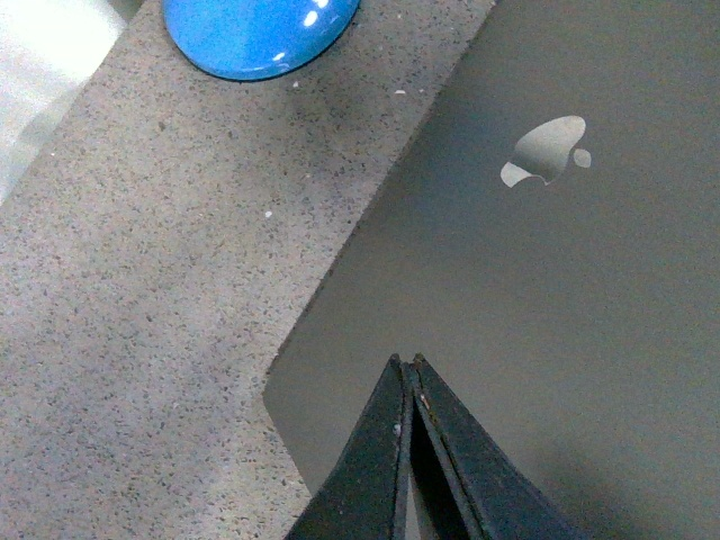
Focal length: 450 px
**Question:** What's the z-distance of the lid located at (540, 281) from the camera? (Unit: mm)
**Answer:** The lid located at (540, 281) sits about 216 millimetres away.

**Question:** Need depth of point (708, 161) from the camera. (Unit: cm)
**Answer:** Point (708, 161) sits about 21.0 centimetres away.

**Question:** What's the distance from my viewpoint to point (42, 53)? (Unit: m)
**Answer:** Looks like 0.291 metres.

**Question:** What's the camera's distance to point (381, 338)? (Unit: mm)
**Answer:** About 234 millimetres from the camera.

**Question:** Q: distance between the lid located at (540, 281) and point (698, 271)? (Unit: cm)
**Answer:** approx 6.6 centimetres

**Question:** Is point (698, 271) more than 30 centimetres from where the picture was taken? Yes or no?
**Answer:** no

